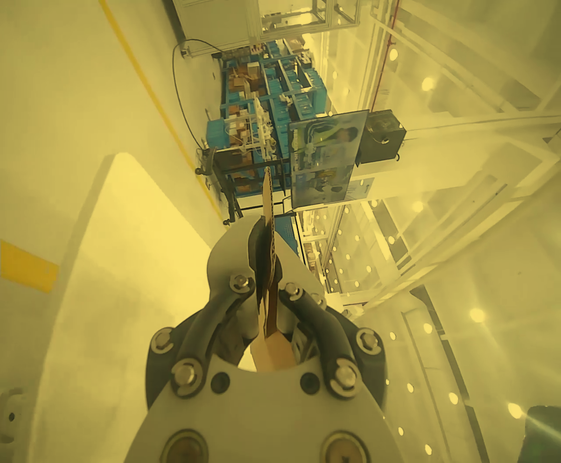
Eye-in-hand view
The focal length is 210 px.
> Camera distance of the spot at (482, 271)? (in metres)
3.70m
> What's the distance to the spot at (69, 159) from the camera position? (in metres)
0.79m
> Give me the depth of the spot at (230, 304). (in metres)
0.08m
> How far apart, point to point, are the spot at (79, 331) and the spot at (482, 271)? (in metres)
5.53m
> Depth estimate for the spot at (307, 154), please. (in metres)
2.37m
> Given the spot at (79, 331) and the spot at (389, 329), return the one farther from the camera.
the spot at (389, 329)
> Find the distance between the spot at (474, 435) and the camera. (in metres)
3.54m
